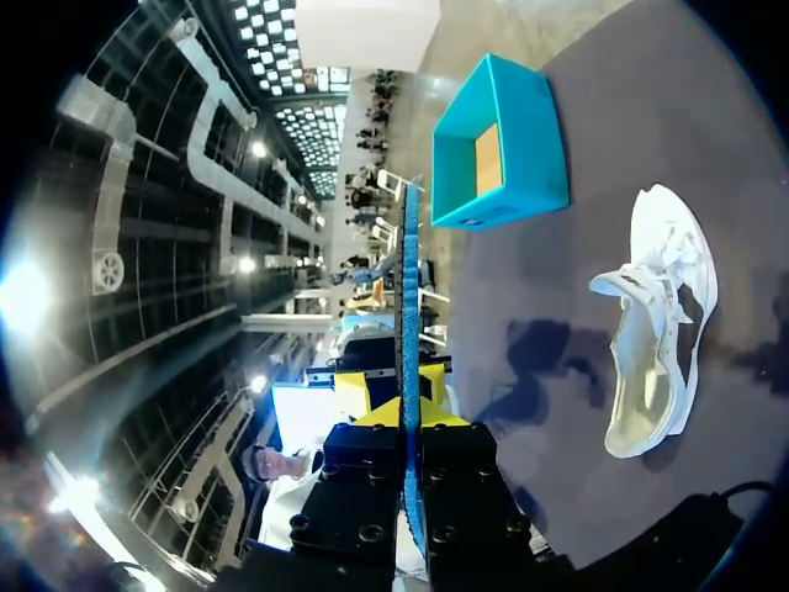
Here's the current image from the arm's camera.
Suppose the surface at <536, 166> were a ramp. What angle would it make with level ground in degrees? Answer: 89°.
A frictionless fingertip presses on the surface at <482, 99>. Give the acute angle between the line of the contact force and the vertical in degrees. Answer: 87°.
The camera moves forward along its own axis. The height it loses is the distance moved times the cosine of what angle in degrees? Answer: 81°.
